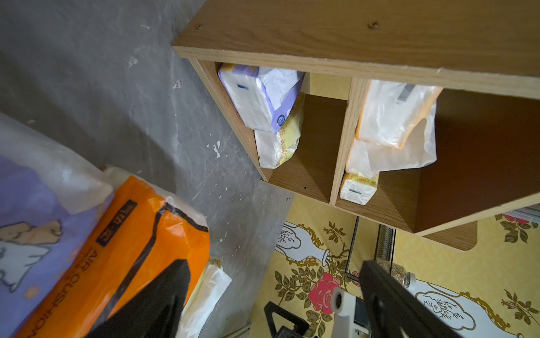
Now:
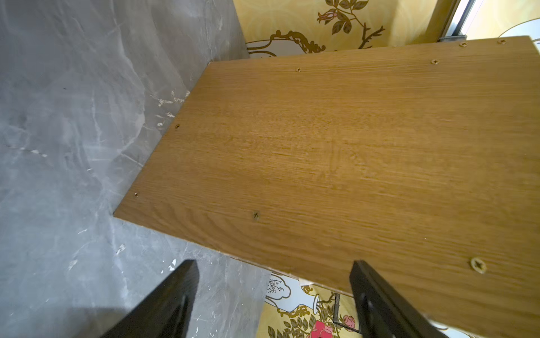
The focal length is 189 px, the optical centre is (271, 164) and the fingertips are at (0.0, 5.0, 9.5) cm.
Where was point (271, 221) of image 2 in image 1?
[398, 28]
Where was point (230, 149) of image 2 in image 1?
out of view
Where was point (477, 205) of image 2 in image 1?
out of view
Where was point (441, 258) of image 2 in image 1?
out of view
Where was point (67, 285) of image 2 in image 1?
[126, 84]
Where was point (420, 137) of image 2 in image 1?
out of view
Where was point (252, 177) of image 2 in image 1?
out of view
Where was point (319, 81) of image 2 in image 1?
out of view
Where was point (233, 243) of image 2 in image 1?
[346, 50]
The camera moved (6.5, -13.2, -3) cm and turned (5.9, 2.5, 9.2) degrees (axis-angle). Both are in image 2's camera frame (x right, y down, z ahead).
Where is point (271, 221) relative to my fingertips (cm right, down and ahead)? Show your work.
Same point in image 1: (398, 28)
Lens distortion: small
Without the rotation = (398, 28) rotated by (-5.9, -2.5, -9.2) degrees = (359, 43)
Shift in y = 43 - 221 = -178 px
Pixels from centre = 43 - 164 = -121 px
Depth = (focal length * move down - pixels from centre * move ahead) / shift = (189 * (-13.2) - (-121) * (-3)) / (-178) = (-2494.8 - 363) / (-178) = -2857.8 / (-178) = 16.1 cm
Right of the camera: about 0.0 cm
Down from the camera: about 4.6 cm
Offset = (right, down, depth) - fingertips = (0.0, 4.6, 16.1) - (0.0, 5.0, 9.5) = (0.0, -0.4, 6.6) cm
Between the fingers? no
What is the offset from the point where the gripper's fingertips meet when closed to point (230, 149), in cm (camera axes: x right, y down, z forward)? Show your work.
Same point in image 1: out of view, so can't triangulate
Depth: about 21.9 cm
Right of the camera = (x - centre x) * depth / focal length = (230 - 271) * 21.9 / 189 = -4.8 cm
Down from the camera = (y - centre y) * depth / focal length = (149 - 164) * 21.9 / 189 = -1.7 cm
Offset = (right, down, depth) - fingertips = (-4.8, -1.7, 21.9) - (0.0, 5.0, 9.5) = (-4.8, -6.7, 12.4) cm
Between the fingers? no
